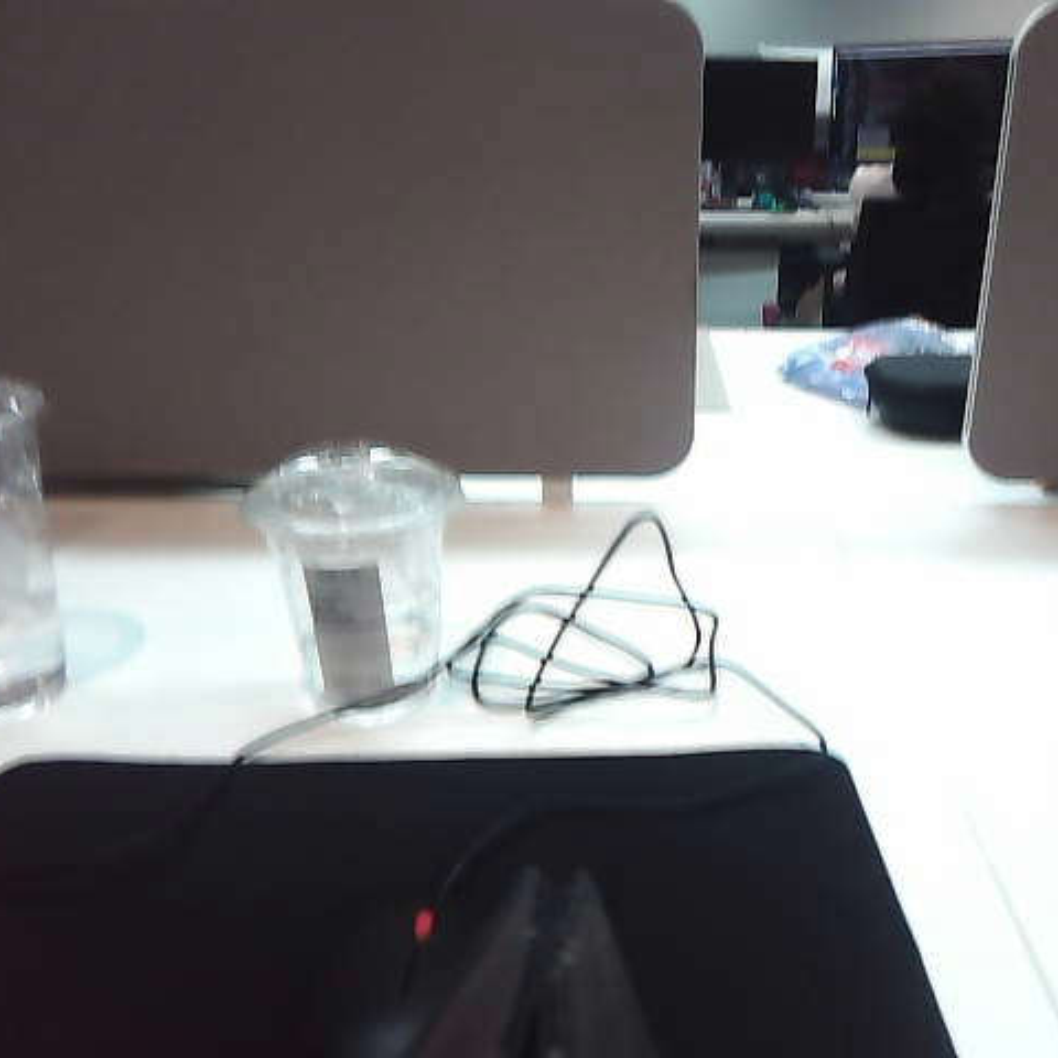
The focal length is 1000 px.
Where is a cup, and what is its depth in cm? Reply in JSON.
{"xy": [349, 516], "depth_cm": 42.8}
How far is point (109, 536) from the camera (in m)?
0.68
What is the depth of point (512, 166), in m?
0.66
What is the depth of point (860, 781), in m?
0.43
